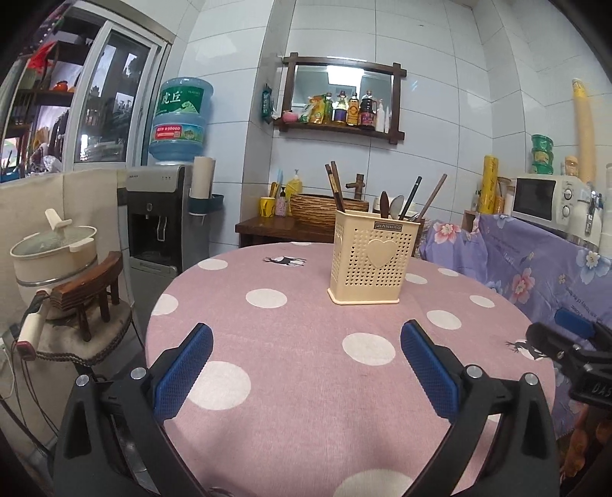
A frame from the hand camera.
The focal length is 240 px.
Is the surface at column 171, row 119 more distant from the camera than 10 in?
Yep

Looking at this photo, is the surface at column 375, row 194 farther from the camera than the surface at column 217, row 196?
Yep

Find the distance between the surface at column 171, row 119 and the surface at column 202, row 371. [inches] Just the number.
38.3

Please tell me the depth of the surface at column 428, row 254 as seen from the camera. [inches] Just the number.
35.9

